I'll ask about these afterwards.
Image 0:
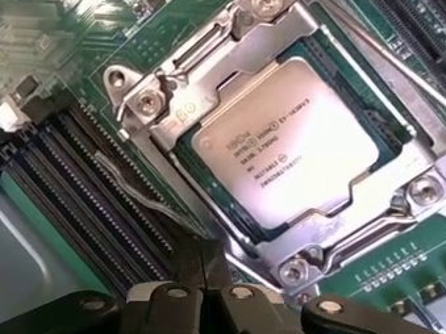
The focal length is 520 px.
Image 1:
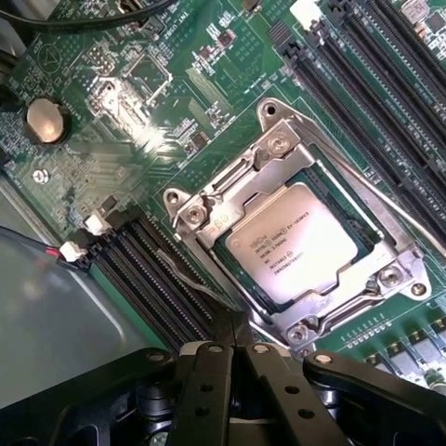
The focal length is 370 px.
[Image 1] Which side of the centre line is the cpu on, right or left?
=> right
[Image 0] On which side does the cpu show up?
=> right
